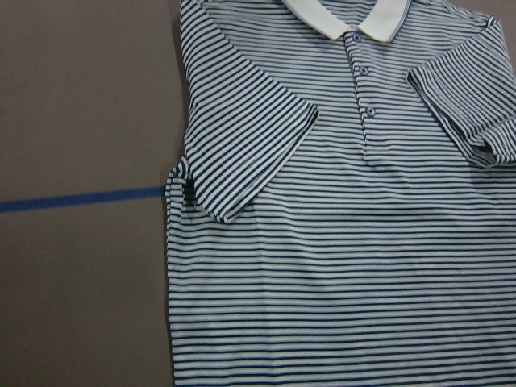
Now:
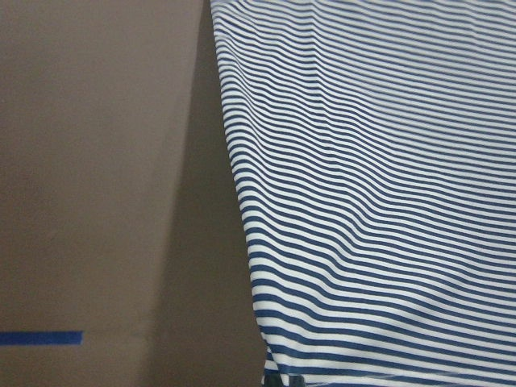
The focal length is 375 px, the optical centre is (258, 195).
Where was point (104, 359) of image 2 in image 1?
out of view
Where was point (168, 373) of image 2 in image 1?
out of view
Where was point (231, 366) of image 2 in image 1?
out of view
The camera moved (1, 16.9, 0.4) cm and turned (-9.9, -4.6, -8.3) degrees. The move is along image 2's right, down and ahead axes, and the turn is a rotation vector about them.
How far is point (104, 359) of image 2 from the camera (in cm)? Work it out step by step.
Same point in image 1: out of view, so can't triangulate
Estimated depth: about 28.3 cm
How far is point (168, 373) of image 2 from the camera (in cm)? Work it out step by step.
Same point in image 1: out of view, so can't triangulate
Estimated depth: about 28.8 cm
